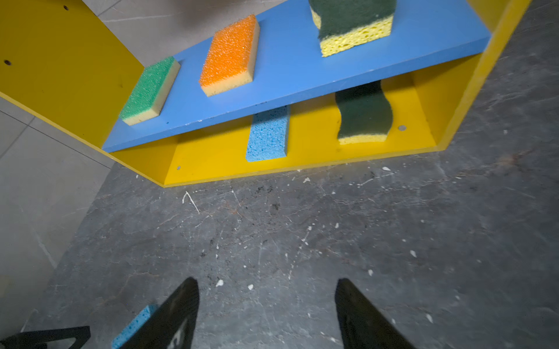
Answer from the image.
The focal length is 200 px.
**When shrinking the frame from the left edge only, which survives the crop longest, the green sponge seen at <142, 108> or the light blue sponge seen at <266, 146>?**
the light blue sponge

**If this photo were flipped vertically, which side would the green sponge seen at <142, 108> be on, right or left?**
left

